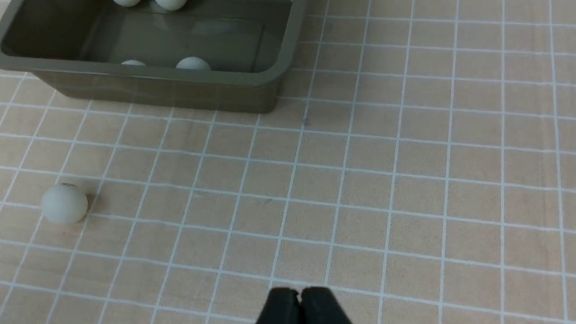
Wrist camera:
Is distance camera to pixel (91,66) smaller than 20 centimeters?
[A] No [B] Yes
A
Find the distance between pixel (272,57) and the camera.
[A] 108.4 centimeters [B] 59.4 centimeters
B
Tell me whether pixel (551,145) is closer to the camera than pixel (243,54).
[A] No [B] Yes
B
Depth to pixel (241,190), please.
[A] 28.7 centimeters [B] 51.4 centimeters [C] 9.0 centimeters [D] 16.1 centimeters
B
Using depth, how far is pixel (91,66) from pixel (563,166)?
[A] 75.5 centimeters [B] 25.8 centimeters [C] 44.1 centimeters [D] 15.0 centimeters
C
